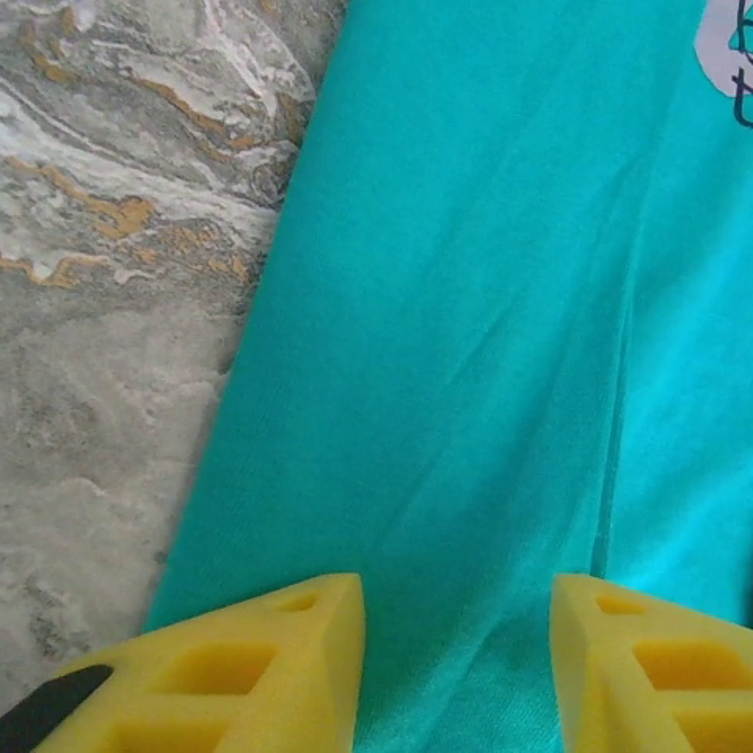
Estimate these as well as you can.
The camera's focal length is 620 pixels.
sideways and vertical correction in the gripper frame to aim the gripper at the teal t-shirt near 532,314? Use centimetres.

You'd move 1.5 cm to the right and 3.2 cm up.

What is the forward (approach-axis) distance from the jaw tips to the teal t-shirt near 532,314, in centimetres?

That'd be 4.2 cm.

